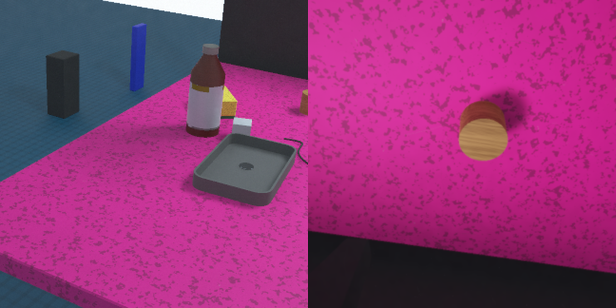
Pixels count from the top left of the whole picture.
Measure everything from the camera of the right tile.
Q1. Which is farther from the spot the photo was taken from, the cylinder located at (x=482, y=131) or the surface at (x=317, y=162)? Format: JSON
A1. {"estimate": "surface at (x=317, y=162)"}

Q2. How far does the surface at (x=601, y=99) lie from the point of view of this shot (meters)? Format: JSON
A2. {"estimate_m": 0.375}

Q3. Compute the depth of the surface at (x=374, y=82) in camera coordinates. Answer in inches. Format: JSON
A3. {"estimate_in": 14.7}

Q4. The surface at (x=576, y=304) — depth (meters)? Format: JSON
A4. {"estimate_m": 0.541}

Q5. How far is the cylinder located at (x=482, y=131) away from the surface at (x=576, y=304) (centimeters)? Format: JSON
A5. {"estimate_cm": 36.3}

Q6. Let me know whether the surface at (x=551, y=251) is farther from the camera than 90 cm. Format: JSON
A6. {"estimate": false}

